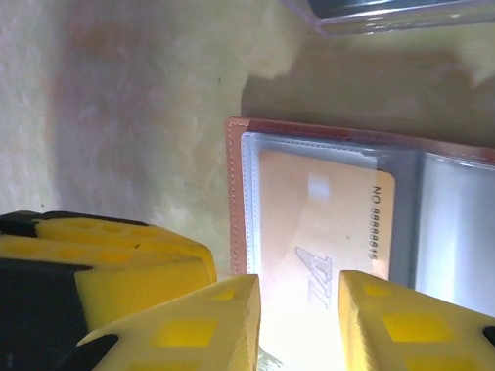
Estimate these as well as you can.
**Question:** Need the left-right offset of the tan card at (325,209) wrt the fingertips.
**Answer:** 0.4 in to the right or so.

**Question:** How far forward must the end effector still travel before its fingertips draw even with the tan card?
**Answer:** I'd say 1.6 in.

